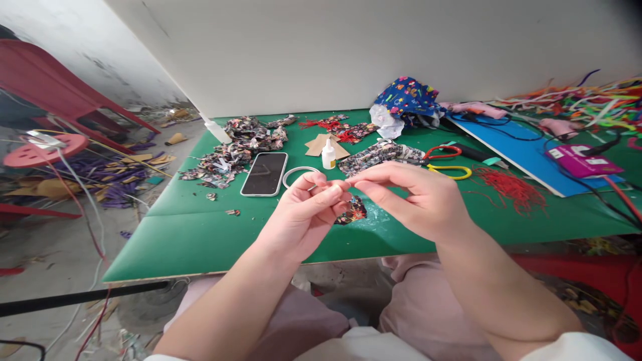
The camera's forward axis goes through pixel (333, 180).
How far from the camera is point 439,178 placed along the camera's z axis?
11.0cm

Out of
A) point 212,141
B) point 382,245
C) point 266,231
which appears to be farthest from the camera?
point 212,141

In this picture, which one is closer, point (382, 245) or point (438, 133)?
point (382, 245)

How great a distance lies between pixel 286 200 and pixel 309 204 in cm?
3.7

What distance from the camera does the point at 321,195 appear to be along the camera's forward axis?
137 millimetres

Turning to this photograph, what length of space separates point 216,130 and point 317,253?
44.3cm

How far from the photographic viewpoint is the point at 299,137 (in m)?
0.449

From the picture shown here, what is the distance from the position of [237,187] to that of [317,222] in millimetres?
254

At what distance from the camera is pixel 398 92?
41.2cm

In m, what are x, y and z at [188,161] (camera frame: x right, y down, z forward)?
(-0.360, -0.063, 0.389)

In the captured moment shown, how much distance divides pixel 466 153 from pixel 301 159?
0.415 metres

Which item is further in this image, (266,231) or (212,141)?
(212,141)

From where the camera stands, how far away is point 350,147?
16.54 inches

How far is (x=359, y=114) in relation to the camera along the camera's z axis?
20.70 inches

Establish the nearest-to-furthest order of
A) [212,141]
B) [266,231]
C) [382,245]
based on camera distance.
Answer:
[266,231] < [382,245] < [212,141]

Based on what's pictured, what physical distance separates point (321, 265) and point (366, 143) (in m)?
0.819

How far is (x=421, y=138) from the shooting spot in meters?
0.444

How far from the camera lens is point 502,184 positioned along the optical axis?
0.335m

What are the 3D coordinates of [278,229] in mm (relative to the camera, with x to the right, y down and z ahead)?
(-46, 54, 134)

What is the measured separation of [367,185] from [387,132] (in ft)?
1.295

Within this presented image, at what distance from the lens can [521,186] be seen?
0.329 m

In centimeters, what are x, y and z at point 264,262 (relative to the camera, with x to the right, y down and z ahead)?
(-6.0, 9.5, 13.8)
